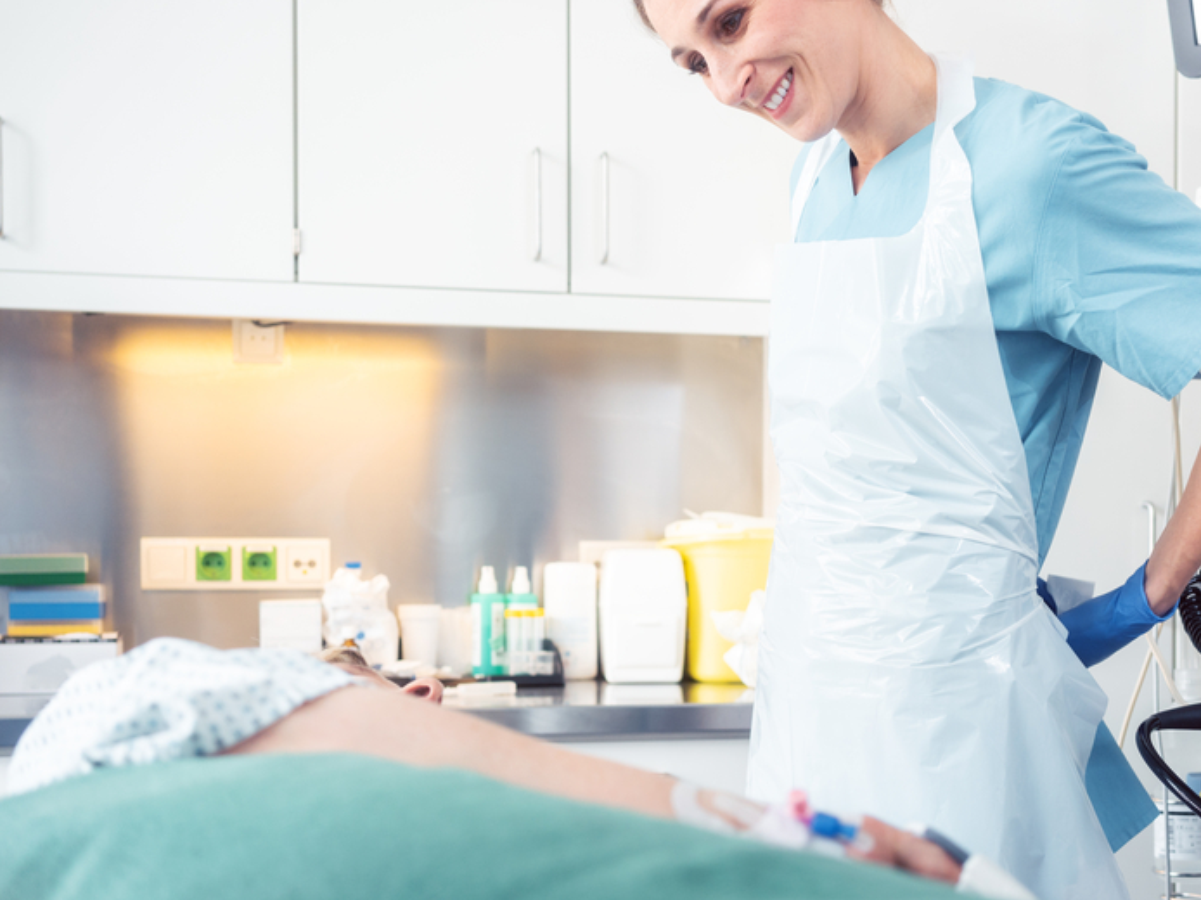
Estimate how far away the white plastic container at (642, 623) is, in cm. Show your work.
Edge pixels: (642, 548), (642, 682)
True span ≈ 22.0 cm
Span in the image = 682 - 548 = 134 px
Focal length ≈ 1350 px
Distance from the camera = focal length · true span / span in the image = 1350 · 22.0 / 134 = 221.6 cm
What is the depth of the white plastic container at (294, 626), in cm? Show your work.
Edge pixels: (259, 625), (321, 625)
True span ≈ 10.2 cm
Span in the image = 321 - 259 = 62 px
Distance from the camera = focal length · true span / span in the image = 1350 · 10.2 / 62 = 222.1 cm
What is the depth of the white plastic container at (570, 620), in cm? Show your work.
Edge pixels: (569, 562), (571, 680)
True span ≈ 19.9 cm
Span in the image = √((571 - 569)² + (680 - 562)²) = 118 px
Distance from the camera = focal length · true span / span in the image = 1350 · 19.9 / 118 = 227.7 cm
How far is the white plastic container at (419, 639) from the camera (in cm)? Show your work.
Edge pixels: (421, 603), (421, 664)
True span ≈ 10.2 cm
Span in the image = 664 - 603 = 61 px
Distance from the camera = focal length · true span / span in the image = 1350 · 10.2 / 61 = 225.7 cm
